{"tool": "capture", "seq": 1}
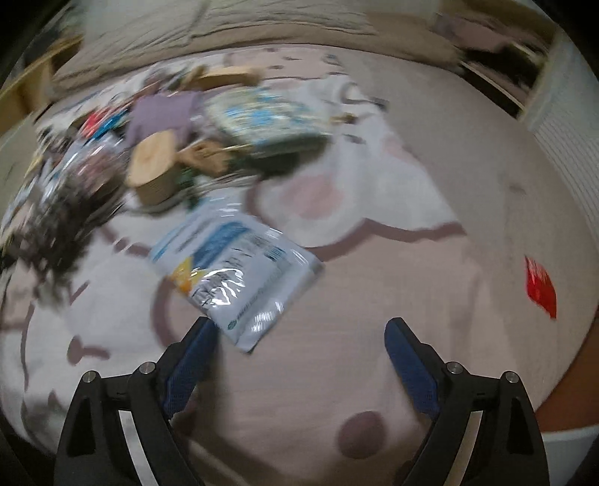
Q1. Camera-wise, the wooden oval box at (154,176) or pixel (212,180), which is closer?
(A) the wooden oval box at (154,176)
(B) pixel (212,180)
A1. A

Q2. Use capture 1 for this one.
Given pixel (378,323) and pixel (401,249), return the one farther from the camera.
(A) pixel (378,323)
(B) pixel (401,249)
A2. B

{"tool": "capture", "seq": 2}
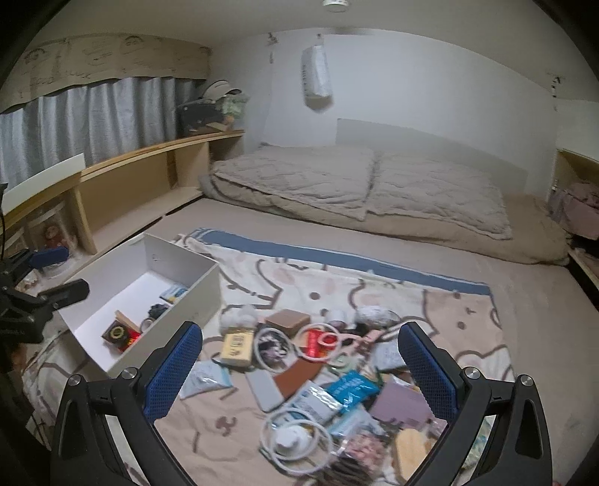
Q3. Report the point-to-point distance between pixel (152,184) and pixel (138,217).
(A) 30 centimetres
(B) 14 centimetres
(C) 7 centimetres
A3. A

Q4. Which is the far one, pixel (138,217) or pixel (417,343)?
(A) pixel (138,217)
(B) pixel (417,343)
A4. A

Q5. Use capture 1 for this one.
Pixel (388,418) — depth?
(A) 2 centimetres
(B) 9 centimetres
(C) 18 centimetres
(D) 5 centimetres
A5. B

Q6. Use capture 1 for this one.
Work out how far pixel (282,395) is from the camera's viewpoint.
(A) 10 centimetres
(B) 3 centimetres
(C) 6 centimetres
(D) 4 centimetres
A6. A

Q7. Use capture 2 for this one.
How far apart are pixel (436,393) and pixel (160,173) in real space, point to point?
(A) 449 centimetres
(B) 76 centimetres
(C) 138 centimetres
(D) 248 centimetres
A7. C

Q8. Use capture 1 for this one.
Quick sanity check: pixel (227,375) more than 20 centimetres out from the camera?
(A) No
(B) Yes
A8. A

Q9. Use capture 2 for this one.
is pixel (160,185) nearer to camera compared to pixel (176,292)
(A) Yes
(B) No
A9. B

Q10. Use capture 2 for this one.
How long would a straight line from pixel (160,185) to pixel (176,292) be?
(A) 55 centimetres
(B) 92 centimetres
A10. B

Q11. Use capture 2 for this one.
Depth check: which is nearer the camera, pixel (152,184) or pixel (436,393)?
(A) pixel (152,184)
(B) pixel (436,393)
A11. B

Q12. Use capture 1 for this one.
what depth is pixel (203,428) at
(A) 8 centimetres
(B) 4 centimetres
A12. A

